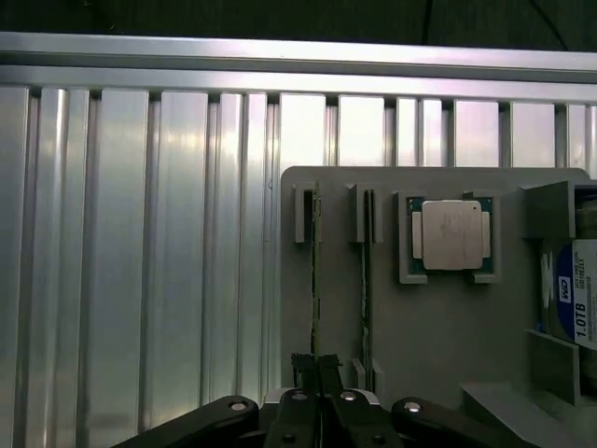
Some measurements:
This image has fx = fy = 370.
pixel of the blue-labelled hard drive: (578, 299)
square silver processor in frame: Yes
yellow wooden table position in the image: Not in this picture
